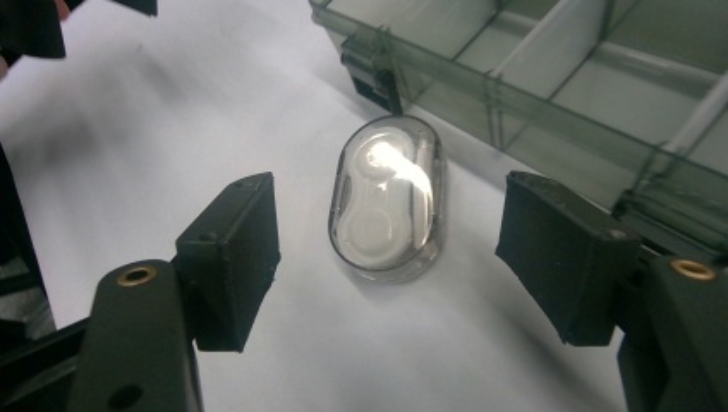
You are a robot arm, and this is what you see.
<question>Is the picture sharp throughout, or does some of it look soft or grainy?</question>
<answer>Somewhat soft and grainy</answer>
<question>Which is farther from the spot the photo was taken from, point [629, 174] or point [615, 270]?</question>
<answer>point [629, 174]</answer>
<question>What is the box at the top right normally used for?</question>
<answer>Sorting and storing small items</answer>
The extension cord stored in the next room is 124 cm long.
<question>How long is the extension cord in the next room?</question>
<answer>124 cm</answer>
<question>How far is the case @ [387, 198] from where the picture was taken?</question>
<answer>0.132 m</answer>
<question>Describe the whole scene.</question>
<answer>A small clear oval case with white round parts inside lies on a white surface, with a bright reflection on its lid. Two dark gripper jaws are open on either side of it. A see-through box with compartments sits at the top right.</answer>
